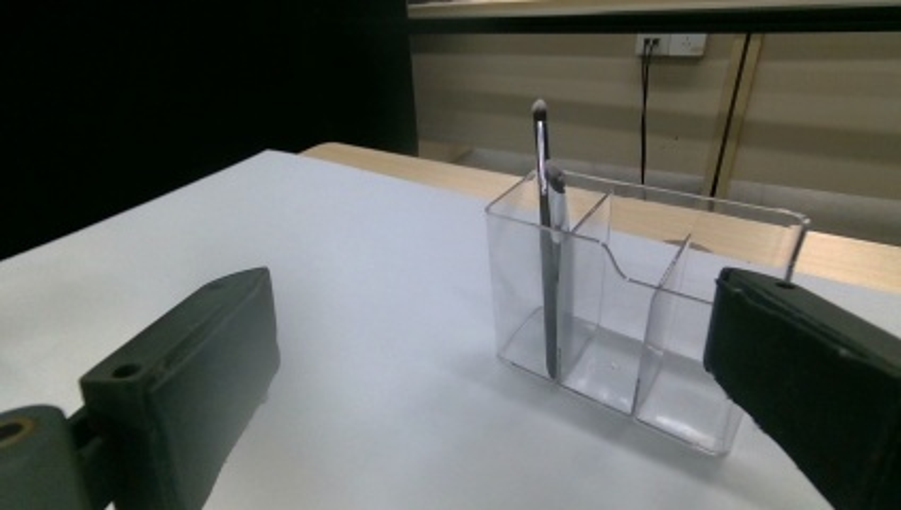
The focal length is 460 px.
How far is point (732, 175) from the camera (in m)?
1.307
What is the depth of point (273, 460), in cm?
23.6
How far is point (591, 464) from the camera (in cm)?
21.7
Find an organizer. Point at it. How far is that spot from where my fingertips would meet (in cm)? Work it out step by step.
Where the fingertips would meet: at (486, 280), depth ≈ 11.2 cm
Organizer: at (649, 245), depth ≈ 23.8 cm
Ahead = object depth - fingertip depth = 23.8 - 11.2 = 12.6 cm
Right of the fingertips ≈ 9.4 cm
Down from the fingertips ≈ -1.1 cm
Straight-line distance = √(ahead² + right² + down²) = √(12.6² + 9.4² + (-1.1)²) = 15.8 cm
